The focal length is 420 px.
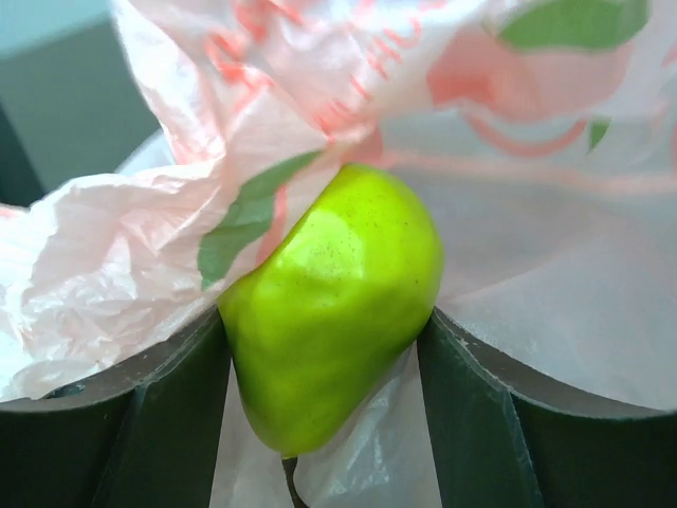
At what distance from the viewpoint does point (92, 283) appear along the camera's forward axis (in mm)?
98

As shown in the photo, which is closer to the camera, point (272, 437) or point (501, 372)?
point (501, 372)

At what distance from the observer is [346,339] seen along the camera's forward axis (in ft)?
0.353

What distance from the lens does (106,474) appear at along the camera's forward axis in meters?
0.061

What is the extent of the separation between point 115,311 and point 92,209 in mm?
25

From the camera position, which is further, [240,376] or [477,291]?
[477,291]

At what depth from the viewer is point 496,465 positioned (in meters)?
0.077

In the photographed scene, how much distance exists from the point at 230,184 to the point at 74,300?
47mm

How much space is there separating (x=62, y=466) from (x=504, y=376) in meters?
0.077

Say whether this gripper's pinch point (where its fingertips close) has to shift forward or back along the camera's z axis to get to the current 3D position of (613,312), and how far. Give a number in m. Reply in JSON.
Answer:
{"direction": "forward", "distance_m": 0.057}

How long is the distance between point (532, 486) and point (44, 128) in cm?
45.3

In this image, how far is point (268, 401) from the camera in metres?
0.118

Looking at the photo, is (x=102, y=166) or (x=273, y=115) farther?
(x=102, y=166)

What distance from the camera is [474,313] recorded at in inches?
7.92

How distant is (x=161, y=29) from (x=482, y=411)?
0.110m

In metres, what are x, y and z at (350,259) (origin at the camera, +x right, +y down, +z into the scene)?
(0.003, 0.001, 0.102)

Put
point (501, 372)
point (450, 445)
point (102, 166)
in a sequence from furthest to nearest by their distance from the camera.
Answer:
point (102, 166), point (450, 445), point (501, 372)

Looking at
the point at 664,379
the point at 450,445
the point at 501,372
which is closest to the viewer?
the point at 501,372

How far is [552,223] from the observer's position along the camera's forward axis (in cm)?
22.5

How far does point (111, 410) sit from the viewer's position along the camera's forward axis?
6.2 centimetres

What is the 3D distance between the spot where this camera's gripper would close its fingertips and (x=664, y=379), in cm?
17.0

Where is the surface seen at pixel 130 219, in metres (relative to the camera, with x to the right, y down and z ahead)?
(-0.049, -0.009, 0.097)

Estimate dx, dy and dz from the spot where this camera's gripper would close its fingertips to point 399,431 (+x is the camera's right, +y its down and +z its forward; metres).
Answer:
(0.029, 0.053, 0.025)

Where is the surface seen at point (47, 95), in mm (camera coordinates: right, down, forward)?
(-287, -159, 403)

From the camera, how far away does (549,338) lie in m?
0.197

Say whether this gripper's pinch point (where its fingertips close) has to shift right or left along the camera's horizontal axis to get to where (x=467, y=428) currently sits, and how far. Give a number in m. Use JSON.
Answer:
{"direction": "right", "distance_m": 0.033}

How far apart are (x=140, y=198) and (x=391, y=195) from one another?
62 mm
